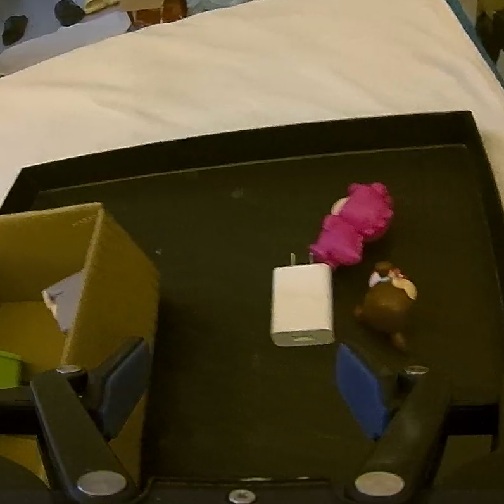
Suppose someone exchanges the positions of the brown figurine at (387, 301) and the white charger at (304, 304); where would the brown figurine at (387, 301) sit relative to the white charger at (304, 304) in the photo, right or left?
Answer: left
Gust hitting the brown figurine at (387, 301) on its centre-facing side: would it move left or right in the photo?
Answer: right
Suppose the picture is shown in a mirror. Does the black tray at (491, 221) then appear on the right?
Answer: no
